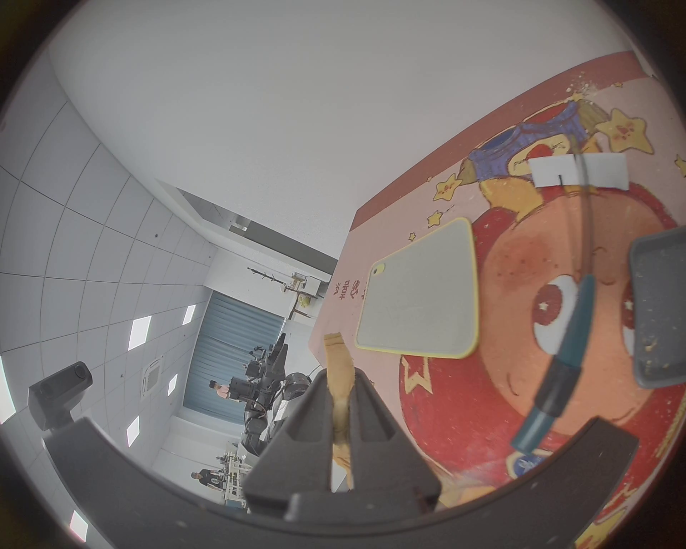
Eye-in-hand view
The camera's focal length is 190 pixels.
Is point 513,285 at a shallower depth than the bread at pixel 340,364? (Y/N)
N
Is point 417,112 at a shallower depth than point 239,275? (Y/N)
Y
Is point 314,159 at a shallower depth than point 457,172? (Y/N)
N
Is point 507,307 at a shallower depth than point 336,307? (Y/N)
Y
